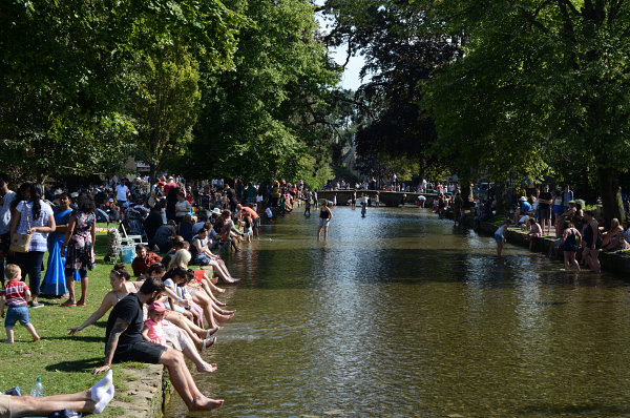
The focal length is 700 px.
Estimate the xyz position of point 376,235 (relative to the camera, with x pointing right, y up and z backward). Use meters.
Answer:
(2.66, -1.16, -30.22)

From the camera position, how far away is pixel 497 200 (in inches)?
1497

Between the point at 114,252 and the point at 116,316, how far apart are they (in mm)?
9350

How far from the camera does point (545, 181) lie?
142 feet

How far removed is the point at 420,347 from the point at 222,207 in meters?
23.2

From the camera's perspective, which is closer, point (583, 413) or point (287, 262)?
point (583, 413)

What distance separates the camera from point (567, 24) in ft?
77.6

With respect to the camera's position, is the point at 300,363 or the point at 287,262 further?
the point at 287,262

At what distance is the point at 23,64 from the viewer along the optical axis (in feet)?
36.6

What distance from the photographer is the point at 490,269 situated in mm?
19391

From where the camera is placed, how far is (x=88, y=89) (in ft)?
38.3

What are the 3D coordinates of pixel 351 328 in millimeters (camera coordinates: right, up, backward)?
(600, -1974, -11578)

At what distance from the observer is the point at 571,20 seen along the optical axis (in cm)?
2433

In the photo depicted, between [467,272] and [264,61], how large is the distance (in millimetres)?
22524

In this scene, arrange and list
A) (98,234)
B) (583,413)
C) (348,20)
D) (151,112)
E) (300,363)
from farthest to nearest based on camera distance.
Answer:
(348,20), (151,112), (98,234), (300,363), (583,413)

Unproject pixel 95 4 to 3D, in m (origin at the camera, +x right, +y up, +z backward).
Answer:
(-4.20, 3.90, -13.35)

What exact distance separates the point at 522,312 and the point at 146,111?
72.9 feet

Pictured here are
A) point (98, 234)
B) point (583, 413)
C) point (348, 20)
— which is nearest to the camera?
point (583, 413)

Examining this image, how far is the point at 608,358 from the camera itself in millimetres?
9711

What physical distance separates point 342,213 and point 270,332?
129 ft

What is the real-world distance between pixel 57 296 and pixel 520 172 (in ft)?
67.3

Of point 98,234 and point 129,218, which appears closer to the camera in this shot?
point 129,218

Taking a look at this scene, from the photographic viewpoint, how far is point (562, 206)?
2719 centimetres
